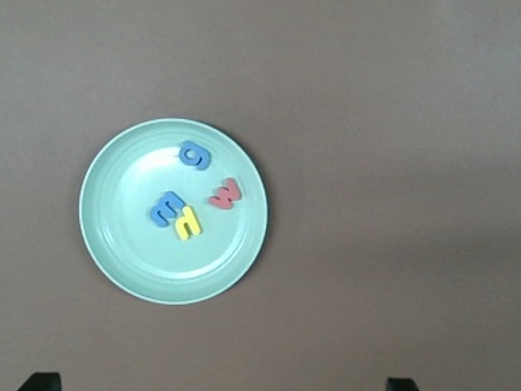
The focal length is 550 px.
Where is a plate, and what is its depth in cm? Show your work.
Location: (174, 199)
Endpoints: (79, 211), (266, 211)
Span in pixels = 266 − 79 = 187 px
Actual span ≈ 19.8 cm
Distance = focal length × actual span / span in pixels = 550 × 19.8 / 187 = 58.2 cm
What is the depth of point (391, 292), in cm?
62.2
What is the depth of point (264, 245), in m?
0.613
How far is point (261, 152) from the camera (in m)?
0.601
